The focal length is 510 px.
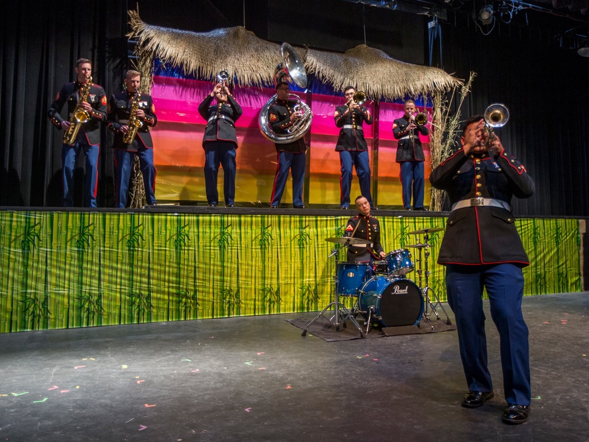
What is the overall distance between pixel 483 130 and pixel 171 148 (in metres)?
5.83

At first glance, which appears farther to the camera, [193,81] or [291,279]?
[193,81]

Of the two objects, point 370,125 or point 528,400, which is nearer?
point 528,400

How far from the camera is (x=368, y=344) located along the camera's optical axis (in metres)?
4.65

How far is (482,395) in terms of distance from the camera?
2.94m

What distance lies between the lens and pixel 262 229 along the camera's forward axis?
245 inches

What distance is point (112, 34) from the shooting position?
734 cm

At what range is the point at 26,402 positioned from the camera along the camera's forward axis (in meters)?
3.00

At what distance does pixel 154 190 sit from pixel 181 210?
64.5 inches

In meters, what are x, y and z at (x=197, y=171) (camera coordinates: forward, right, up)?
(7.92, -1.52, 0.78)

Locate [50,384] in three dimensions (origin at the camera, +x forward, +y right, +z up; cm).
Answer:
(337, -163, -109)

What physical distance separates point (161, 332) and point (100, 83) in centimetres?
401

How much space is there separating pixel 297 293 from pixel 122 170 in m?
2.66

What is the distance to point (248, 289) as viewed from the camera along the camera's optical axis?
6134 mm

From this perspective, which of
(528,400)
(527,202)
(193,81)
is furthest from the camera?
(527,202)

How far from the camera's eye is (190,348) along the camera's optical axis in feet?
14.6

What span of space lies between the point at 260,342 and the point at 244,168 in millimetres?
4123

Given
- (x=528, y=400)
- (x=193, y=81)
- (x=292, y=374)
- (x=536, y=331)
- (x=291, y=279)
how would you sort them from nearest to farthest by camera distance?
1. (x=528, y=400)
2. (x=292, y=374)
3. (x=536, y=331)
4. (x=291, y=279)
5. (x=193, y=81)

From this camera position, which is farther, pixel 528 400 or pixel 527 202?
pixel 527 202

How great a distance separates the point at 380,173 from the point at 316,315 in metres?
3.99

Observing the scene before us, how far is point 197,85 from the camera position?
7.98 m

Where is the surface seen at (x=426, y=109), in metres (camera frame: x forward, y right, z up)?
(9.69, 2.52, 2.14)

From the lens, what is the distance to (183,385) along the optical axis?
3.37 metres
